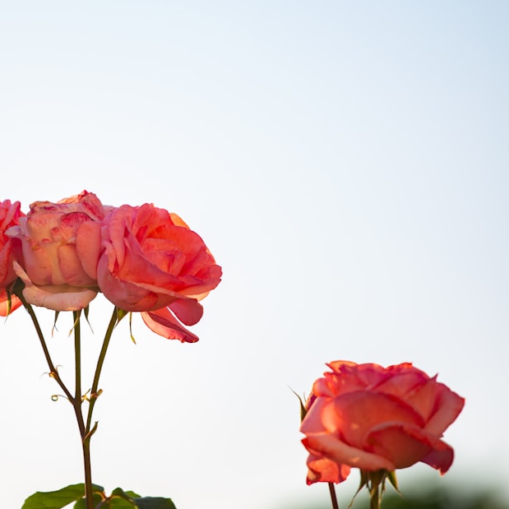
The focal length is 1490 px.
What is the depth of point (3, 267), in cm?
76.9
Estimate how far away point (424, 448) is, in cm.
68.6
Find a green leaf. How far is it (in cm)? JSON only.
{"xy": [46, 506], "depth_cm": 82.5}
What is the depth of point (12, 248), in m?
0.776
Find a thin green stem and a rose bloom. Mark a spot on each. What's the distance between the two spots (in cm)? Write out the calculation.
Thin green stem: at (100, 366), depth: about 77.3 cm
Rose bloom: at (376, 420), depth: about 69.0 cm
Offset in the image plane: about 12.9 cm
Depth offset = 77.3 - 69.0 = 8.3 cm
Straight-line distance = sqrt(offset in the image plane^2 + depth offset^2) = sqrt(12.9^2 + 8.3^2) = 15.3 cm
